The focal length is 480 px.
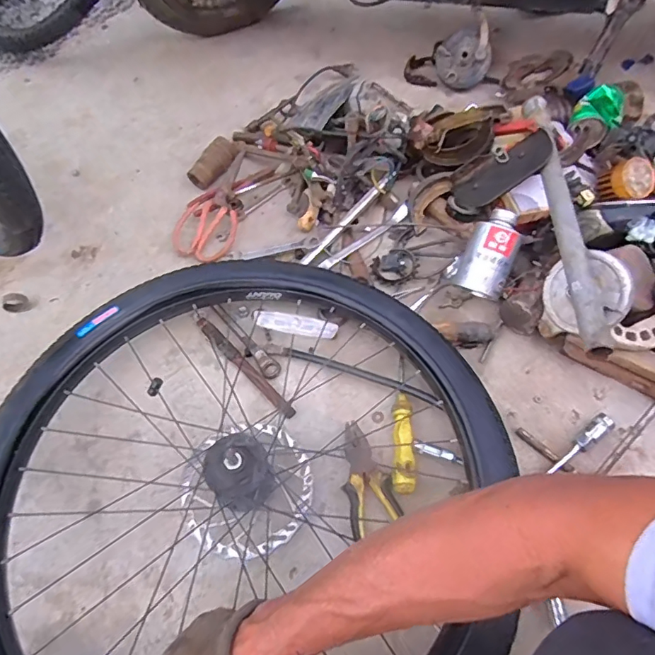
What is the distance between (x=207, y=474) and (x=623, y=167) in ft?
2.078

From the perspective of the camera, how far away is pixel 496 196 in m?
0.676

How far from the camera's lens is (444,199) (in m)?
0.730

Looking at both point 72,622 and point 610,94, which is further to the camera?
point 610,94

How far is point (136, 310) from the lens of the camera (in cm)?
62.1

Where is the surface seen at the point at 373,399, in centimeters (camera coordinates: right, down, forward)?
(6.0, 9.3, 62.1)

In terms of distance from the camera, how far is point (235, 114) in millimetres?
909

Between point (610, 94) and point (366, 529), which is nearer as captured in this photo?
point (366, 529)

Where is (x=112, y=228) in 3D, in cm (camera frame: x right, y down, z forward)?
(-35.3, -16.2, 78.6)

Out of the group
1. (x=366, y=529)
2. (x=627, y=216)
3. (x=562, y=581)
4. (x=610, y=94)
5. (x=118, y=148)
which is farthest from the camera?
(x=118, y=148)

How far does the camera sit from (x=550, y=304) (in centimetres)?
59.9

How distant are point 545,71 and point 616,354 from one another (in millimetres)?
537

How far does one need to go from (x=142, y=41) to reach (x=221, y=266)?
722 mm

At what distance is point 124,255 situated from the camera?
0.759 meters

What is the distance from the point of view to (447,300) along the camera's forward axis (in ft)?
2.232

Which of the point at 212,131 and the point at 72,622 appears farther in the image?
the point at 212,131

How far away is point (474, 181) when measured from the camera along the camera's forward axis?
688 millimetres

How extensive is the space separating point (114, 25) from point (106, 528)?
42.28 inches

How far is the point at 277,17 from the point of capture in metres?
1.068

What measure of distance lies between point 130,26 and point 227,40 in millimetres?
236

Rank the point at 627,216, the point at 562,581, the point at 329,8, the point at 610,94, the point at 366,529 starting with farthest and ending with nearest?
the point at 329,8, the point at 610,94, the point at 627,216, the point at 366,529, the point at 562,581

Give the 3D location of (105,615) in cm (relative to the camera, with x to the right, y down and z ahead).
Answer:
(-25.2, 32.7, 54.3)

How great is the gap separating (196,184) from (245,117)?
184 mm
